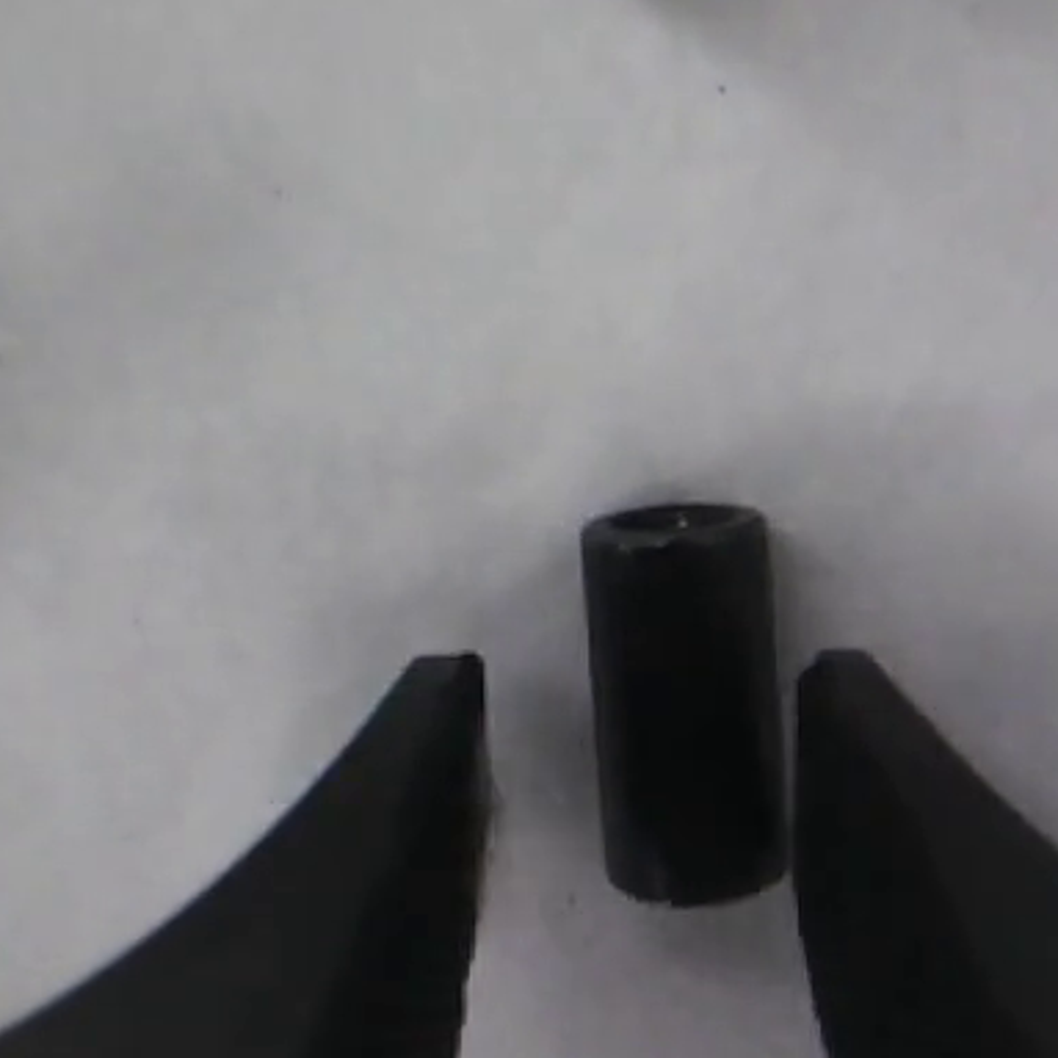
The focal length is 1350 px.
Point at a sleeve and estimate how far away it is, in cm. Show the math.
Position in the image: (683, 703)
Endpoints: (672, 503), (702, 905)
Size in pixels = √((702 − 672)² + (905 − 503)²) = 403 px
Real size ≈ 3.7 cm
Depth = focal length × real size / size in pixels = 1350 × 3.7 / 403 = 12.4 cm
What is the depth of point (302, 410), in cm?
13.8
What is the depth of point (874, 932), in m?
0.08
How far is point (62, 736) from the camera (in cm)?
14.1
